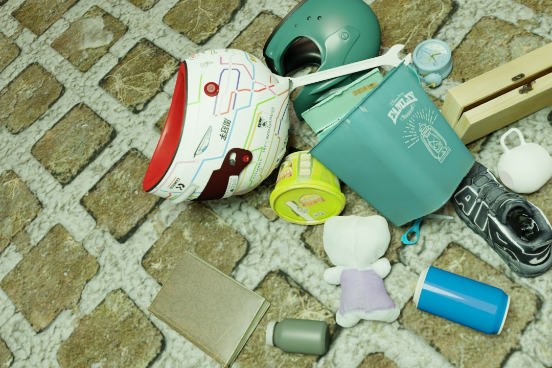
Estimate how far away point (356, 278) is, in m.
0.826
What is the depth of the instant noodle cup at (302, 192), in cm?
92.7
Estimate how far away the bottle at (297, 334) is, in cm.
84.9
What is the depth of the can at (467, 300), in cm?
80.5
